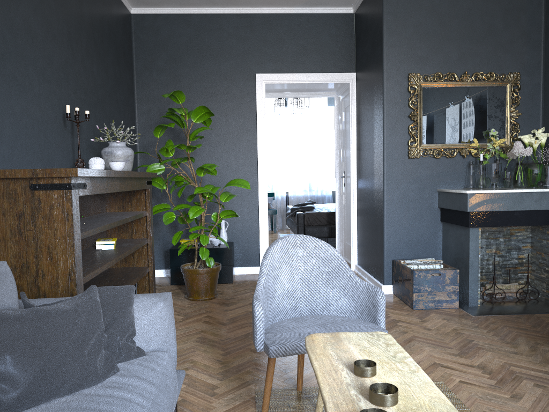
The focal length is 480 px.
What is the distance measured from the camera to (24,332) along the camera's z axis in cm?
146

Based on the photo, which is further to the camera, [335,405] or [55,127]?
[55,127]

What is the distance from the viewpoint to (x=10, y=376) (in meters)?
1.38

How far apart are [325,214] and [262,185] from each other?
2194 millimetres

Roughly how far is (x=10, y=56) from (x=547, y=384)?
10.9 feet

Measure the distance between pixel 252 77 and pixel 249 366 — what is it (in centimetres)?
355

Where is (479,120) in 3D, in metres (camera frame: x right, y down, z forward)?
(1.89, -0.86, 4.38)

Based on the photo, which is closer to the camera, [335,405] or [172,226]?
[335,405]

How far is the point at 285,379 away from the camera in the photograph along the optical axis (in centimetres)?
262

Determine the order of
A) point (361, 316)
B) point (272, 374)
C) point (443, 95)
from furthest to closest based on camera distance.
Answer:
point (443, 95) → point (361, 316) → point (272, 374)

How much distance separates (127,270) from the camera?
3912 mm

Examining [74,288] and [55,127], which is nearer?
[74,288]

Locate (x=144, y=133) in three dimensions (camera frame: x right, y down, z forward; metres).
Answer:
(-1.47, -0.91, 5.36)

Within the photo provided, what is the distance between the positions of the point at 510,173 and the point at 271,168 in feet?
20.2

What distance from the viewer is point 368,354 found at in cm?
149

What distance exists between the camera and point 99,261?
2.93m

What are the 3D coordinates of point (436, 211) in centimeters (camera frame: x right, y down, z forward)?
(151, -2, 445)

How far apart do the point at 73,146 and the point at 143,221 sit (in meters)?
0.91

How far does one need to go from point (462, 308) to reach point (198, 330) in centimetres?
214

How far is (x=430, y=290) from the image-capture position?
389 cm

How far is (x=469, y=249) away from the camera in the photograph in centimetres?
392

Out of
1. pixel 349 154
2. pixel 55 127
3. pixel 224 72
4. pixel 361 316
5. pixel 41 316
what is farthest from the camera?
pixel 349 154

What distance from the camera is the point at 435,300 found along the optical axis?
3899 millimetres
